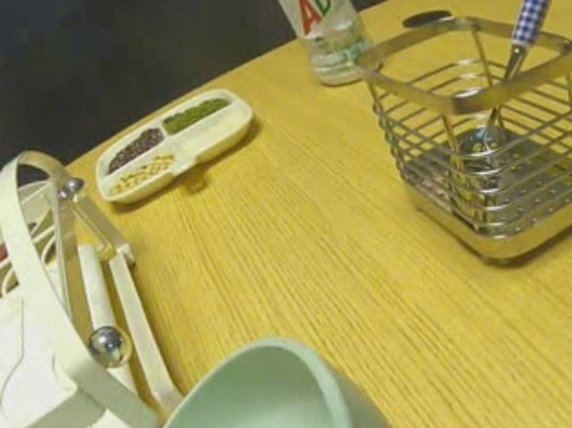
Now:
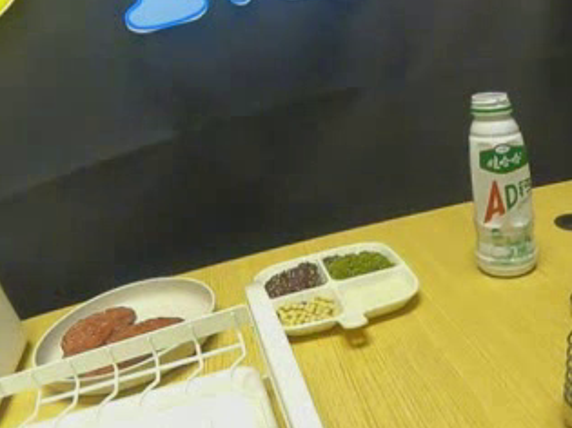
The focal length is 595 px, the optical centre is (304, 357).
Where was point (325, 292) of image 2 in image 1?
[163, 150]
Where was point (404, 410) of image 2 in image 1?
[240, 244]
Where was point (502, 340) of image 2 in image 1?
[343, 140]
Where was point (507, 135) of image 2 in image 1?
out of view
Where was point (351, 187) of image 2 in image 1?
[189, 53]
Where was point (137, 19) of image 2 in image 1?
out of view
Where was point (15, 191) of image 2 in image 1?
out of view
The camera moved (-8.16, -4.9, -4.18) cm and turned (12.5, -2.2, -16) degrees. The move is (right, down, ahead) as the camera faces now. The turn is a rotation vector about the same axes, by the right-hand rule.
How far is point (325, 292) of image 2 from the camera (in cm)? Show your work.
In image 1: (163, 150)
Lens distortion: too large to triangulate
Depth by eye ≈ 57.2 cm
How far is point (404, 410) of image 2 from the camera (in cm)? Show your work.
In image 1: (240, 244)
Lens distortion: too large to triangulate
Depth by eye ≈ 40.7 cm
